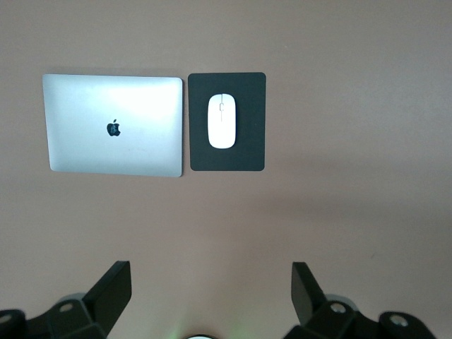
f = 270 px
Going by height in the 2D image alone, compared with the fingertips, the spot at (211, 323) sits lower.
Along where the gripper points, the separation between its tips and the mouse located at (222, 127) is 43.1 centimetres.
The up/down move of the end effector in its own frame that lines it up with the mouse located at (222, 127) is 12.1 centimetres up.
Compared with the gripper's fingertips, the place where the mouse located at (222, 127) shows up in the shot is higher.
